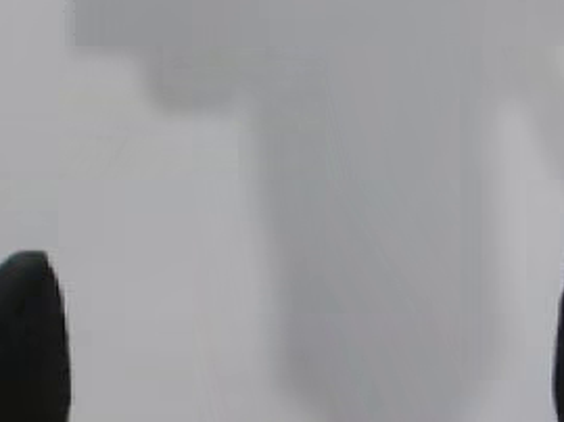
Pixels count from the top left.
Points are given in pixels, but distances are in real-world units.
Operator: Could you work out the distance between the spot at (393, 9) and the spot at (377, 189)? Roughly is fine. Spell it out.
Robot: Forty-nine millimetres
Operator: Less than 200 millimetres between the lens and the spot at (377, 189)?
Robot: No
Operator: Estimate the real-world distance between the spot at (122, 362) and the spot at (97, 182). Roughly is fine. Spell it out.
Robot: Forty-eight millimetres
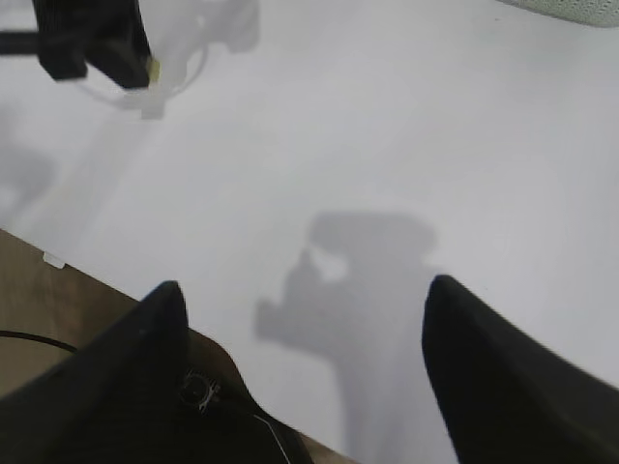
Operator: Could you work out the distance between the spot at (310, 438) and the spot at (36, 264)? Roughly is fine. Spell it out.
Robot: One thousand thirty-seven millimetres
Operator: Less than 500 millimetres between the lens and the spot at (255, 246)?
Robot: Yes
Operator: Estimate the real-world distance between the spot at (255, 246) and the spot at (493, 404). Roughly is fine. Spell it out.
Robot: Two hundred seventy millimetres
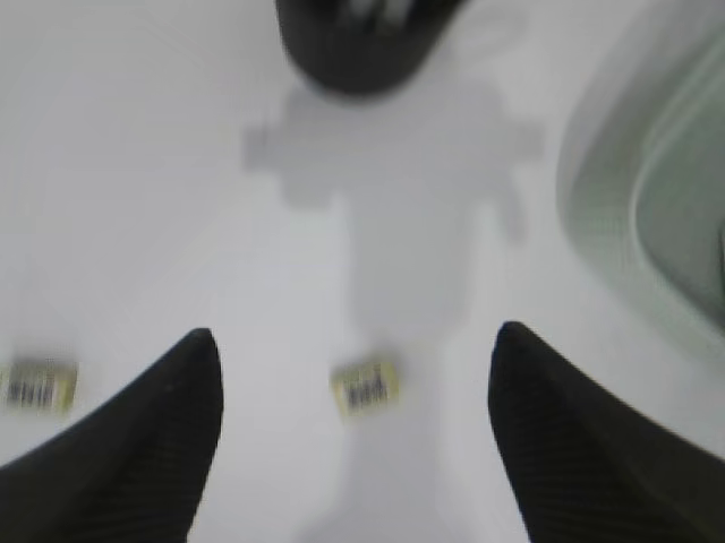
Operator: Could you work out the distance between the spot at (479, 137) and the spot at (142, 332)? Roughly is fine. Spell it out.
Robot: One hundred ninety-five millimetres
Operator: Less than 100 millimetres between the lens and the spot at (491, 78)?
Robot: No
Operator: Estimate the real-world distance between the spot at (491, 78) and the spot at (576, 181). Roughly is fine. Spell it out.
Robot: Sixty-nine millimetres
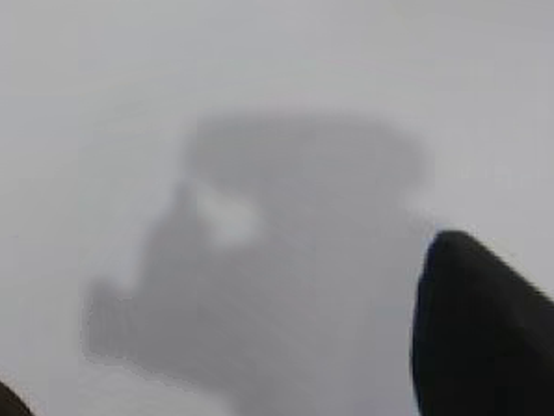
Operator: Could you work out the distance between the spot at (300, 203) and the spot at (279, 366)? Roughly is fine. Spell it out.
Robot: Fifty-nine millimetres
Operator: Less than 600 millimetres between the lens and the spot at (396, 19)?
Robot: Yes
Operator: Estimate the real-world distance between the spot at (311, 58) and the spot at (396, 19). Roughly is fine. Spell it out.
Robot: Thirty-eight millimetres
